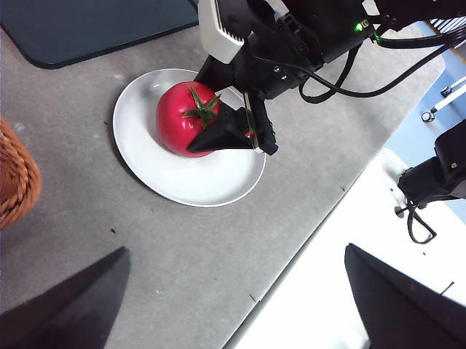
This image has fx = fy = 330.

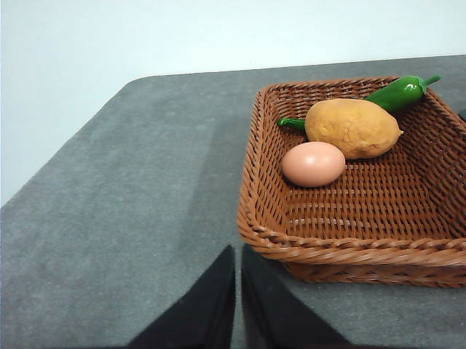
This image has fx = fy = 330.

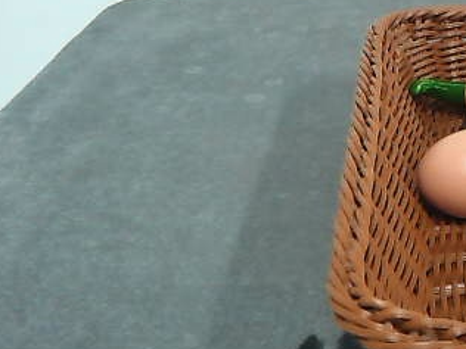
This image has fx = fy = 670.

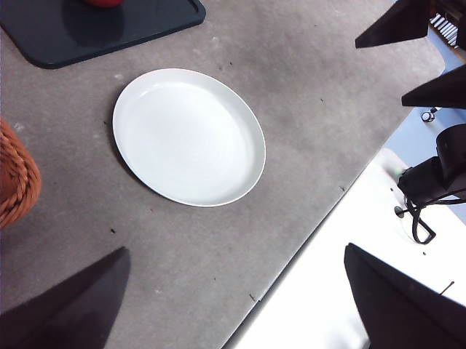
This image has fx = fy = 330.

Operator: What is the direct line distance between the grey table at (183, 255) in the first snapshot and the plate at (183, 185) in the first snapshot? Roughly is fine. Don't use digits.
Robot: Three inches
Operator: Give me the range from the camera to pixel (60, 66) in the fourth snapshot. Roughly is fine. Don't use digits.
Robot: Fifteen inches
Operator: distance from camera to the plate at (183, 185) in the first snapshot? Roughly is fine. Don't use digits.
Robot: Fifteen inches
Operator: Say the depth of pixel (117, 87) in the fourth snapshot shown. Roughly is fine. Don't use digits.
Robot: Fifteen inches
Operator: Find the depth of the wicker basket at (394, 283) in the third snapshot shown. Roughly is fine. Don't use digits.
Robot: Ten inches
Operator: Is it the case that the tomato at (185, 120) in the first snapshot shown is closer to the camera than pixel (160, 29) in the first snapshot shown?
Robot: Yes
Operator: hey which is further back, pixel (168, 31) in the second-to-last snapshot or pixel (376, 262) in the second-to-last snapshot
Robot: Pixel (168, 31) in the second-to-last snapshot
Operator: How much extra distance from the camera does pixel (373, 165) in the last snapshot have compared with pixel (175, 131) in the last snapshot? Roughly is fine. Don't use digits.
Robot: Six inches
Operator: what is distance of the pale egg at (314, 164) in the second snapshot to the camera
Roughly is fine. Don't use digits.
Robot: Twelve inches
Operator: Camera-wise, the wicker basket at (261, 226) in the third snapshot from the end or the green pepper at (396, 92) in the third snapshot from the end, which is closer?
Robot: The wicker basket
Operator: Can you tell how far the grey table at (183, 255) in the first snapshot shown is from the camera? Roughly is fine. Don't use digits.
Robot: Fourteen inches
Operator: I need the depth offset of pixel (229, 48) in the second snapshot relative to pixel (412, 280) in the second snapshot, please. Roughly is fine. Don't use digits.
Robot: Eighteen inches
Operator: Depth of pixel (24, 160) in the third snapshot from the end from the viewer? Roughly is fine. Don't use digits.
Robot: Thirty-two inches
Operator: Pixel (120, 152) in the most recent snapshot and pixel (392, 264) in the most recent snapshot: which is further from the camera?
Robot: Pixel (392, 264) in the most recent snapshot
